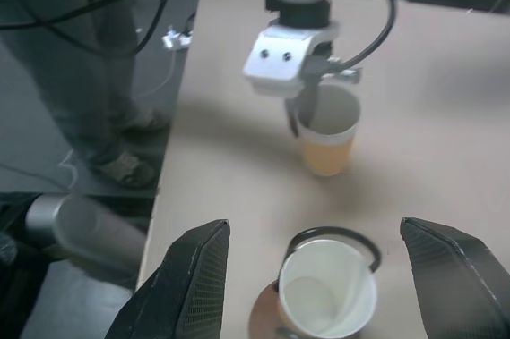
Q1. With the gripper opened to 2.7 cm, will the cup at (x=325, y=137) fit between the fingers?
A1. No

